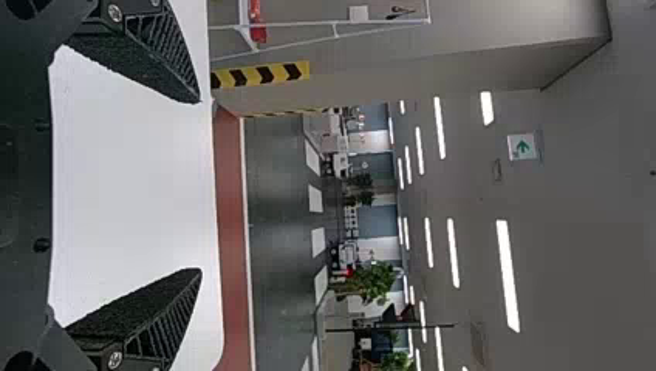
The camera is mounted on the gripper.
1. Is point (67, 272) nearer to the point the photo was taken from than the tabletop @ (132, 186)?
Yep
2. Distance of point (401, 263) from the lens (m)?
9.70
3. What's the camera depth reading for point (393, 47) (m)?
2.20
